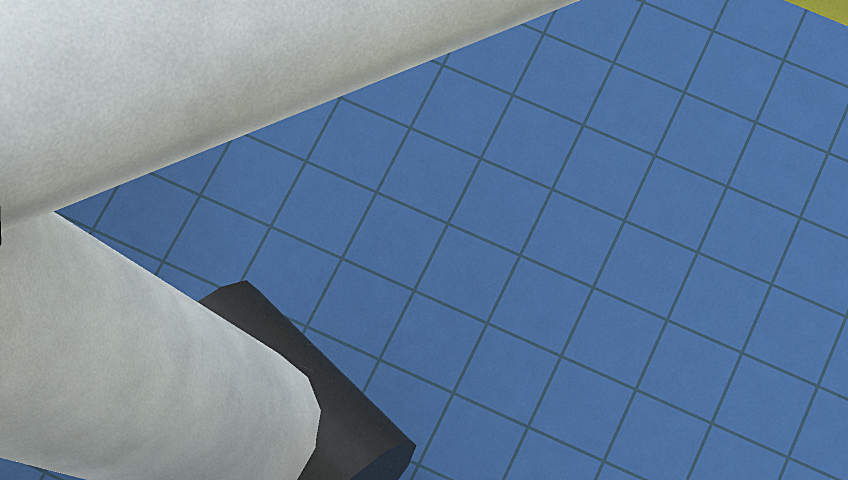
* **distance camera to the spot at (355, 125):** 878 mm.
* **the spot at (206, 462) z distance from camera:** 537 mm.
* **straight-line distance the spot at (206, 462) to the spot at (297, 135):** 356 mm.
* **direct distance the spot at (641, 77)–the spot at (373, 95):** 122 mm.
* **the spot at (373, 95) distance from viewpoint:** 884 mm.
